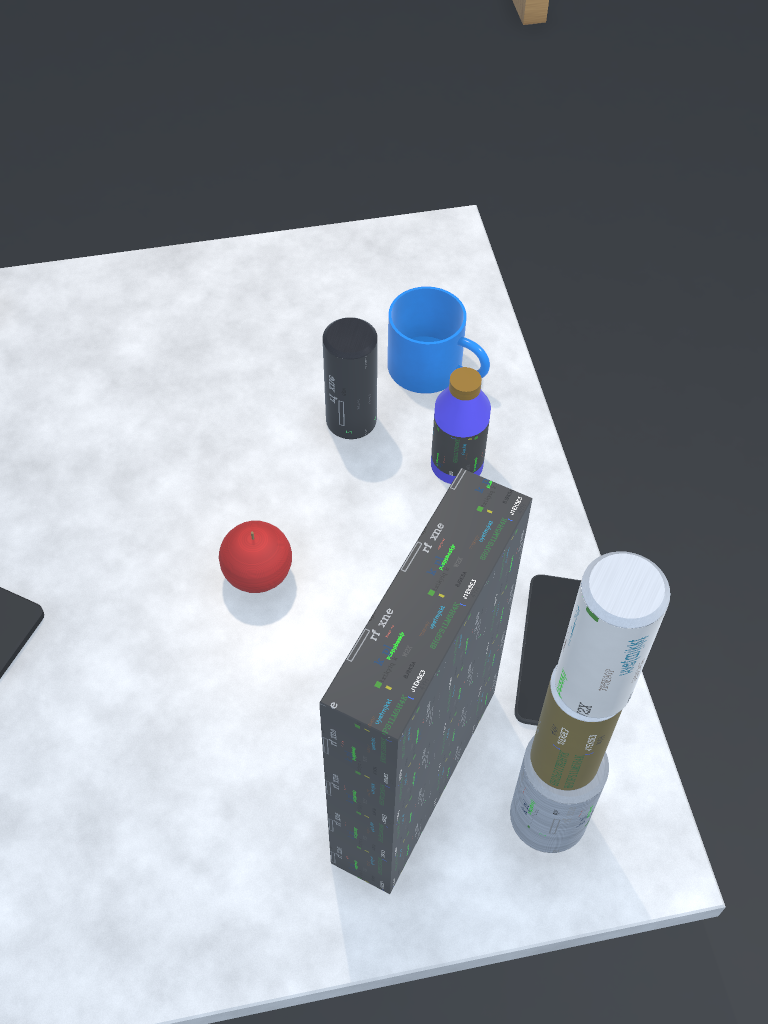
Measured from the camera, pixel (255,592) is 115.8 centimetres away.
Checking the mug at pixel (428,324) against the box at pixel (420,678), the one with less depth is the box.
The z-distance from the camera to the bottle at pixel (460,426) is 117.8 centimetres.
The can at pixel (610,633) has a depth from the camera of 73.6 centimetres.
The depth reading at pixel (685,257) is 236.9 centimetres.
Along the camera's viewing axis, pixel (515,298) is 230.4 centimetres out.
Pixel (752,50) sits 272.9 centimetres from the camera.
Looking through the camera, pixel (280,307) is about 138.8 centimetres away.
